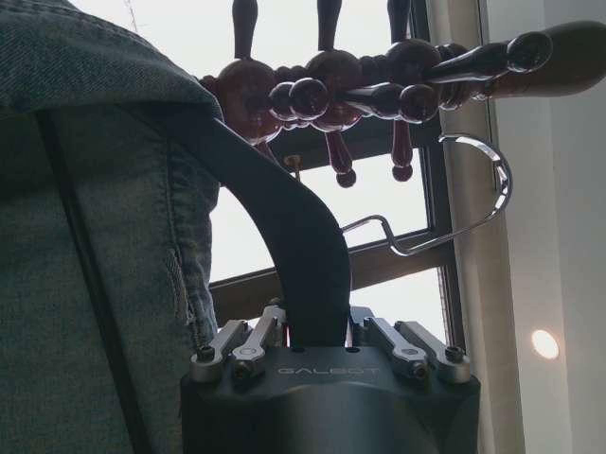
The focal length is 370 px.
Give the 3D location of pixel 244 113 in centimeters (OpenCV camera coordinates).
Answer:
(-5.3, -11.7, 36.4)

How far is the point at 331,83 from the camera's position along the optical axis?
0.377 m

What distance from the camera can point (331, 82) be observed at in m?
0.377

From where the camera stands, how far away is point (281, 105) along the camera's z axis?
0.937 ft

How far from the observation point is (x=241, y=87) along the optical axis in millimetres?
359

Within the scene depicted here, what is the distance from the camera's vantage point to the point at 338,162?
47.4 cm

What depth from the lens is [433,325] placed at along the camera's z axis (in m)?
1.694

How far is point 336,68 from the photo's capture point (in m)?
0.377

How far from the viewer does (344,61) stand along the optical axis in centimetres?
38.2

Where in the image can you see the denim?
(85,246)

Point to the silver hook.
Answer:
(505, 186)

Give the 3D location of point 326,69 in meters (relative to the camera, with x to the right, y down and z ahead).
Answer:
(0.028, -0.166, 0.377)
